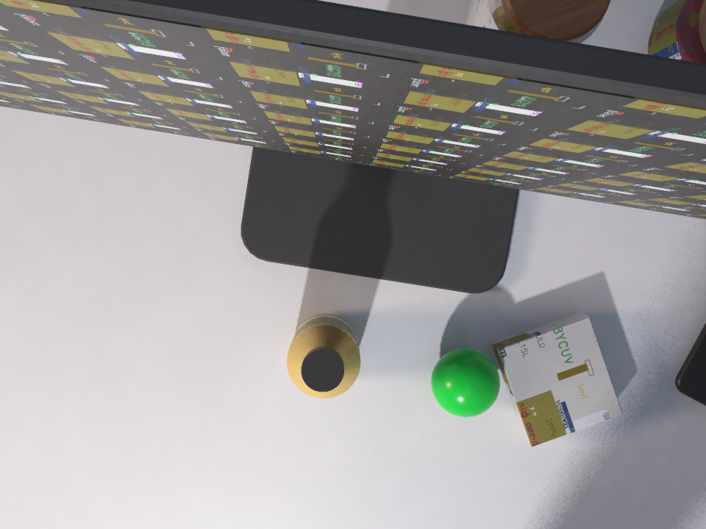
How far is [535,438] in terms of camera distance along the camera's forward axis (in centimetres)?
66.3

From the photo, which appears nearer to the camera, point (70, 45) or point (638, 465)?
point (70, 45)

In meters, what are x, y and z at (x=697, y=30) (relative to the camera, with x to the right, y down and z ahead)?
(0.245, -0.167, 0.587)

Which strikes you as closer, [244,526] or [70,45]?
[70,45]

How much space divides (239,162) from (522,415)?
30.9cm

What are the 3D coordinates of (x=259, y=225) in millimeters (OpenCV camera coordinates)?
(-76, -31, 670)

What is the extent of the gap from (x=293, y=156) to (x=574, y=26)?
0.24m

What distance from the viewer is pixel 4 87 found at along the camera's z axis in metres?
0.40

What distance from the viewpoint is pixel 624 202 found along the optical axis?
505mm

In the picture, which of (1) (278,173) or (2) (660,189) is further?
(1) (278,173)

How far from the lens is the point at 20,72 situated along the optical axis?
330mm

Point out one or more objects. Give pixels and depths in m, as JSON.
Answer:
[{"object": "monitor", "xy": [373, 118], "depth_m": 0.300}, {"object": "bottle", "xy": [324, 356], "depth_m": 0.570}]

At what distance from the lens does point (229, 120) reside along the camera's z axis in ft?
1.28

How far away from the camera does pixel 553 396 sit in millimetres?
662

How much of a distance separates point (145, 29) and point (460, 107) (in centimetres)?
9.4

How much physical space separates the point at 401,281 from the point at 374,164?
17.2 cm

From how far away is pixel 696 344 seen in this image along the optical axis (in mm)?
685

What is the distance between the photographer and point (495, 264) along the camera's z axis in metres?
0.68
